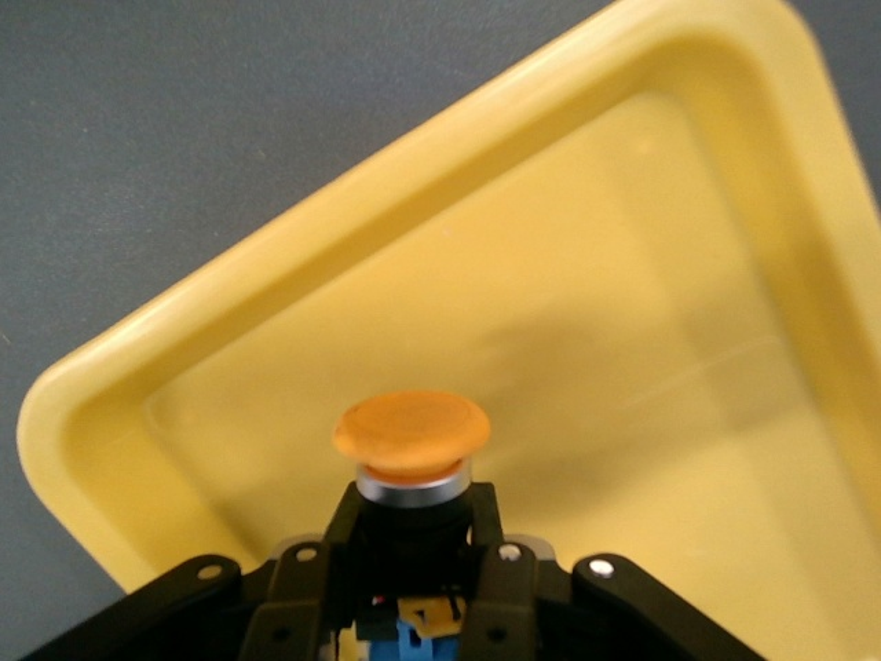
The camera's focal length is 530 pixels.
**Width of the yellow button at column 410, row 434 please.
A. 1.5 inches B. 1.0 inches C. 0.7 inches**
A.

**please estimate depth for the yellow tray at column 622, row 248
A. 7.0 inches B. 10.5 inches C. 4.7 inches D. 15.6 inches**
A.

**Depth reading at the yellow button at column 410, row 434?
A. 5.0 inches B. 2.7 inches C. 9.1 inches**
A.

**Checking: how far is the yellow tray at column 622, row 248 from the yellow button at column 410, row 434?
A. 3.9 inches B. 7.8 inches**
A.

